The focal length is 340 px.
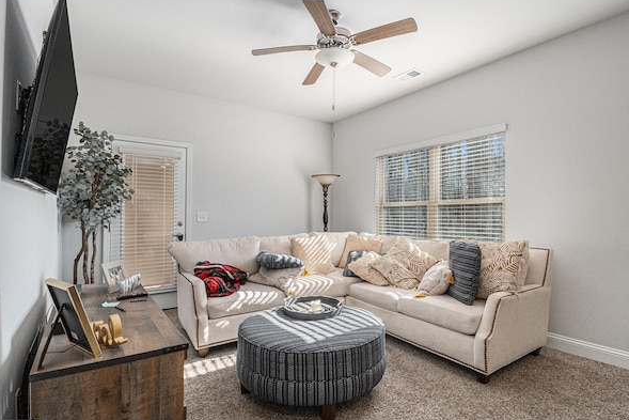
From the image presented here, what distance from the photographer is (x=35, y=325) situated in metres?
1.76

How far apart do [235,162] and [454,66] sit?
2.95m

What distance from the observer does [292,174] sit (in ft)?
17.1

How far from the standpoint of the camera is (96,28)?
113 inches

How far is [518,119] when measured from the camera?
126 inches

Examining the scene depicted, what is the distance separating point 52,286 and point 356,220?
419 centimetres

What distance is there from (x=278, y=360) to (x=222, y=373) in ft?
2.82

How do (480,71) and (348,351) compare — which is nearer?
(348,351)

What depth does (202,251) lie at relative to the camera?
11.2ft

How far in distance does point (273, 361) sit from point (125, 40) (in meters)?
3.02

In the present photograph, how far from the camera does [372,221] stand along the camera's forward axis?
15.9 ft

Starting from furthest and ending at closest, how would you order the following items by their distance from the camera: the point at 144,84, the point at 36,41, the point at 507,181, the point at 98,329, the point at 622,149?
the point at 144,84 > the point at 507,181 > the point at 622,149 > the point at 36,41 > the point at 98,329

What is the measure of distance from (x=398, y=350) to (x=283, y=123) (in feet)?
11.8

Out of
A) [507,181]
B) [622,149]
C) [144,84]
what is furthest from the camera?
[144,84]

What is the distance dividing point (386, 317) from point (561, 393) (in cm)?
136

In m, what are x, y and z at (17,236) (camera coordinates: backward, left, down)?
(-1.37, 1.18, 0.11)

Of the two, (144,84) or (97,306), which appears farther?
(144,84)

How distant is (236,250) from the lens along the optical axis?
361 centimetres

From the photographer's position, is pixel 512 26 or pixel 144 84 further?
pixel 144 84

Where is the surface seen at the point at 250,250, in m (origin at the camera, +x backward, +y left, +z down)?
(-3.68, 0.70, 0.45)

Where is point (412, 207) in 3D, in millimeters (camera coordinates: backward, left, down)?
(-4314, -1272, -25)

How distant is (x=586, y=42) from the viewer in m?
2.78

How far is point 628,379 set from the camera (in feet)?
7.64
